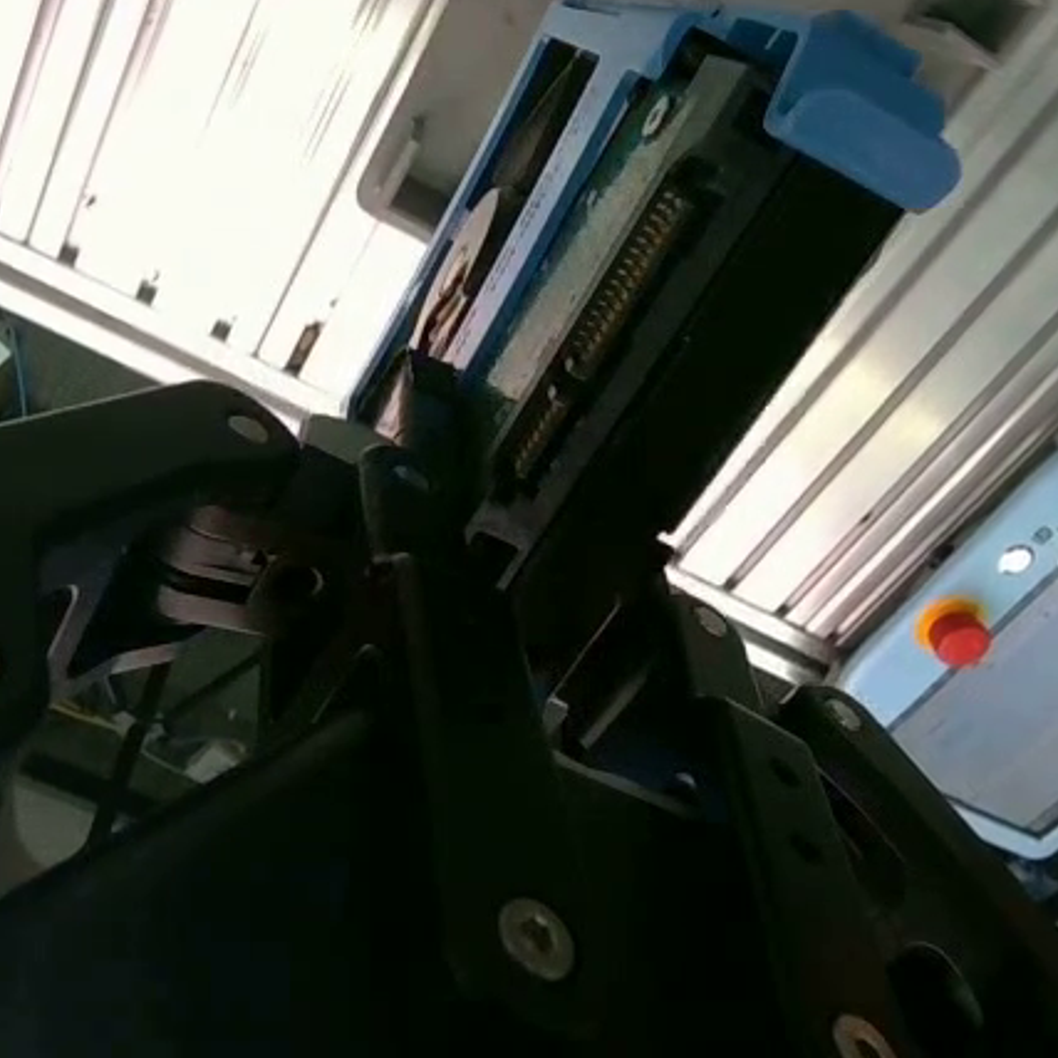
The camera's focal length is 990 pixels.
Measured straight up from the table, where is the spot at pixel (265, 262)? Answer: 0.0 cm
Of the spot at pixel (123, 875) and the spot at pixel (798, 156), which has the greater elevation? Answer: the spot at pixel (123, 875)
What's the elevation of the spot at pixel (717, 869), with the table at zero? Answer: 40.9 cm
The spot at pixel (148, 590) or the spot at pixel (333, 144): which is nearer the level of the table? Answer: the spot at pixel (333, 144)
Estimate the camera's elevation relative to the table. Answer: 46.5 cm
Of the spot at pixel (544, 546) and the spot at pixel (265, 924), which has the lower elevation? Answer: the spot at pixel (544, 546)
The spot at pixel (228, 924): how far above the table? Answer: 42.6 cm
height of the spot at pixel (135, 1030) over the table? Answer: 43.5 cm
